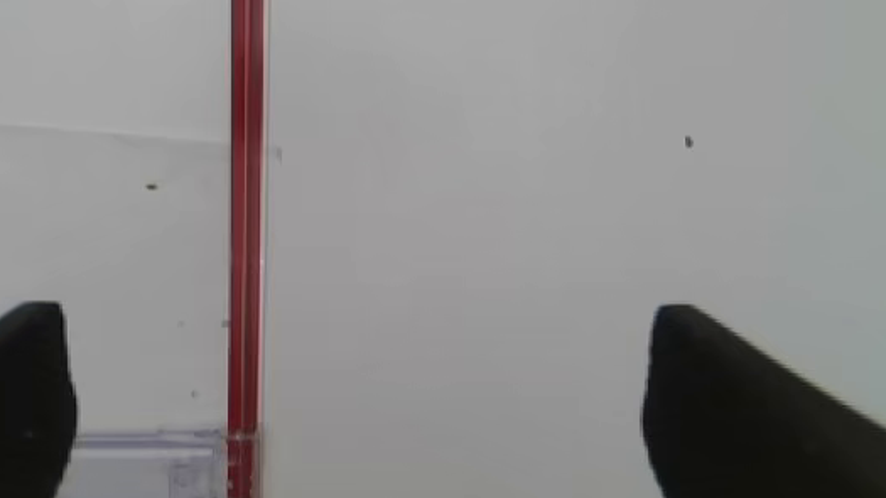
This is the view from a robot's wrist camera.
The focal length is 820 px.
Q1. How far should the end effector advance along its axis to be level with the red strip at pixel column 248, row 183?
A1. Around 15.7 cm forward.

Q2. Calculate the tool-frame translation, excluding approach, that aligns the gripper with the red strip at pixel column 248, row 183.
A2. It's 3.7 cm left and 4.3 cm down.

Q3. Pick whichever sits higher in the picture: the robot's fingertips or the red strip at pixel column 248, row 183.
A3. In the picture, the red strip at pixel column 248, row 183 appears higher than the robot's fingertips.

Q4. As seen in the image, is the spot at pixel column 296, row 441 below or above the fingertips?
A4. In the image, the spot at pixel column 296, row 441 is below the fingertips.

